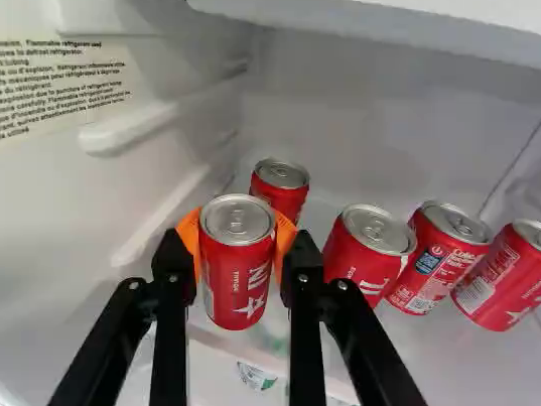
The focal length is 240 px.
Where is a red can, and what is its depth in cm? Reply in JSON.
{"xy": [238, 276], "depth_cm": 16.3}
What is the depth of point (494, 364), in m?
0.20
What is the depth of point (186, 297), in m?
0.12
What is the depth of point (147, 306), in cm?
11.6
